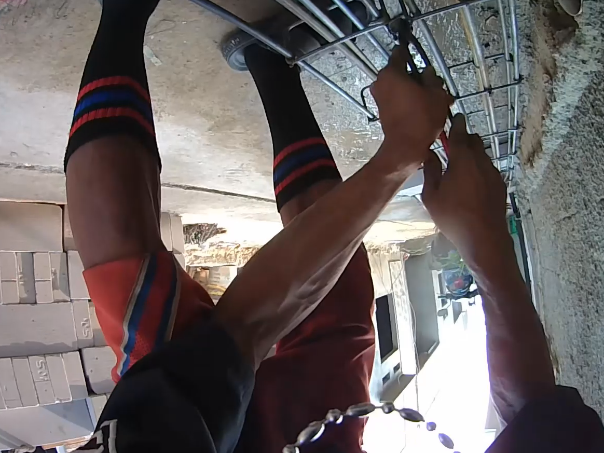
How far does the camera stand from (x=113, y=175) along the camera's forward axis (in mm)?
201

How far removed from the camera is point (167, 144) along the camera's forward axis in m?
0.82

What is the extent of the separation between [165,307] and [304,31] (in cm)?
41.0

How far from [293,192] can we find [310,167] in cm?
4.0

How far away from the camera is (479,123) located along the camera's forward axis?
93.7cm

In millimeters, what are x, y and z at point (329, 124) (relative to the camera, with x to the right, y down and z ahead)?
(78, -287, 870)

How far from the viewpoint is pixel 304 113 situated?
1.483 ft

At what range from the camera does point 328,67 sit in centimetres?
60.0

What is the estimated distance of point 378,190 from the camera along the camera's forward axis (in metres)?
0.26

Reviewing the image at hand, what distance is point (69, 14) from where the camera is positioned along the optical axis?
293 millimetres

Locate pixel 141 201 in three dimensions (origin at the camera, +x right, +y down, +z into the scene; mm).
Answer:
(-122, -19, 223)

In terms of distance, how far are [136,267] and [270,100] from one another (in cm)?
35.3

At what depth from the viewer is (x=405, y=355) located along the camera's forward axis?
20.847 ft

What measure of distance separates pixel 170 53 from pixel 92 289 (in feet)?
1.45

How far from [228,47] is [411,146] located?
1.219 feet

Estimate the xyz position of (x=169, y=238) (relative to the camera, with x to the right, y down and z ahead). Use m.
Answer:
(-0.642, 0.061, 1.470)

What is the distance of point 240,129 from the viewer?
827 millimetres

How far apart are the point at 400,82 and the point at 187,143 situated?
71.3 centimetres
